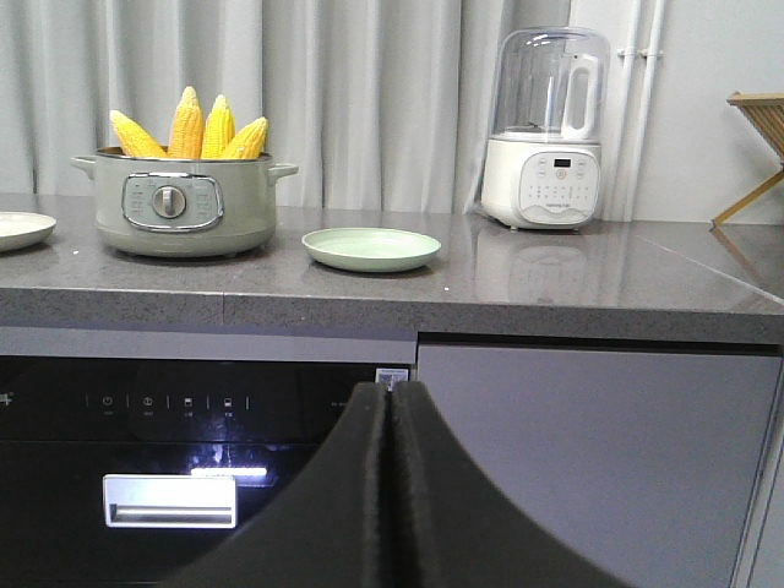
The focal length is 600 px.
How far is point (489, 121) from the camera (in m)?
1.268
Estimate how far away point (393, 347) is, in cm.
72.2
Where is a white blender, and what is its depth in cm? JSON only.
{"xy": [543, 135], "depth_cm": 113.7}
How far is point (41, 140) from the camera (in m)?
1.283
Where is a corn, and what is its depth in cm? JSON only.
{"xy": [194, 128], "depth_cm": 93.2}
